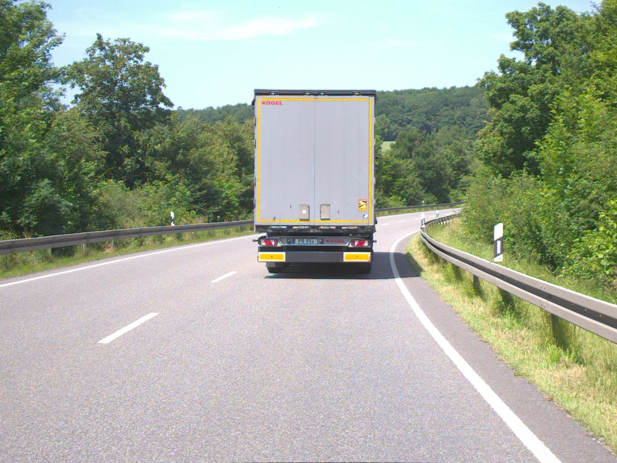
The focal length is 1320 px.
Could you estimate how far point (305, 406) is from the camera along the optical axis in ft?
33.6

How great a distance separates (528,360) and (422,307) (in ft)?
24.8

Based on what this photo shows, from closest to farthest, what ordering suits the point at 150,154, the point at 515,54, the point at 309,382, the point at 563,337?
the point at 309,382 < the point at 563,337 < the point at 515,54 < the point at 150,154

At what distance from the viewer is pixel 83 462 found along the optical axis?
7986 millimetres

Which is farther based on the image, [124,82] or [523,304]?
[124,82]

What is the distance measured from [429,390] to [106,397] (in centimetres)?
271

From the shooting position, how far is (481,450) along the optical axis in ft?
27.8

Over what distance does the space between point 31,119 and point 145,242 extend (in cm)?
576

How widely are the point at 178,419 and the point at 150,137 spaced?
66.0 m

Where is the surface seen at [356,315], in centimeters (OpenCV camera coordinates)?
(68, 120, 1895)

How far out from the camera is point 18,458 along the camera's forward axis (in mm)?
7982

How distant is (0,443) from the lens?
27.7 ft

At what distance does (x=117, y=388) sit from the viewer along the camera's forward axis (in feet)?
36.3

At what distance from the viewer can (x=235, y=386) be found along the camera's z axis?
11.3m

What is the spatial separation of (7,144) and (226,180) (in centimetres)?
3977

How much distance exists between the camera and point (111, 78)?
73.7 m

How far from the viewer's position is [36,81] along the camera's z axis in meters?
45.3

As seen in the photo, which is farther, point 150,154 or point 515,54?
point 150,154

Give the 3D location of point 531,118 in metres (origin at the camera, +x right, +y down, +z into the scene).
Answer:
(9.60, -4.84, 56.76)

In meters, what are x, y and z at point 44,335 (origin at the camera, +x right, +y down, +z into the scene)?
(-3.11, 1.22, 15.60)

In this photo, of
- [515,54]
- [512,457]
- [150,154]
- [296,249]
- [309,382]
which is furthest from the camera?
[150,154]

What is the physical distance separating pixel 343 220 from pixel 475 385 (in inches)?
603

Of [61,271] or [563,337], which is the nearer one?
[563,337]
